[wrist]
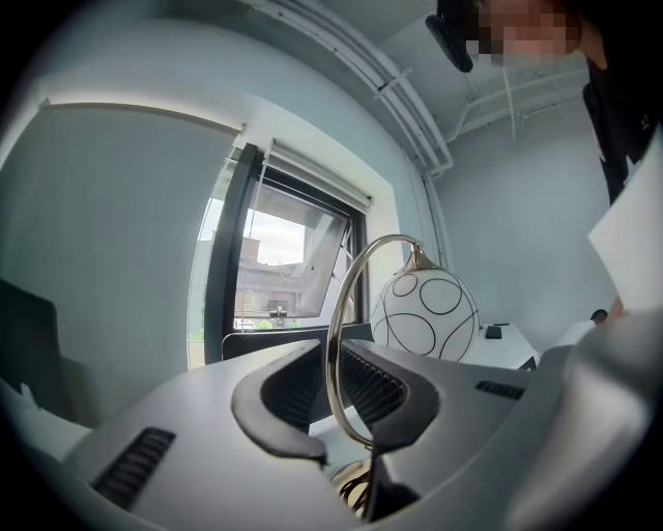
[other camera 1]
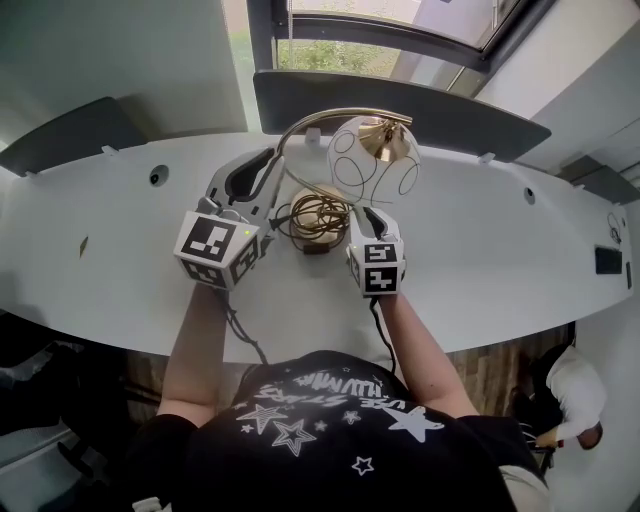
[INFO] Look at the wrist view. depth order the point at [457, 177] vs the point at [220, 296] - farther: point at [457, 177]
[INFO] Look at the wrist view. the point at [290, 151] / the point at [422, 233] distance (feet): 3.6
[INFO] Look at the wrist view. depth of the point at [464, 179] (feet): 4.9
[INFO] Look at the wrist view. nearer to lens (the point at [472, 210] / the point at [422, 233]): point at [422, 233]
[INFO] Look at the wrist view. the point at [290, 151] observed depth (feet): 2.1
